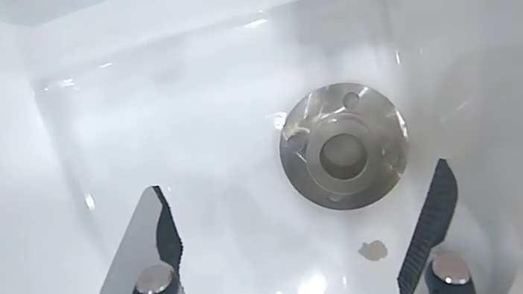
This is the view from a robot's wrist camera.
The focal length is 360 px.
The width across the metal flange works out to 6.1 centimeters.
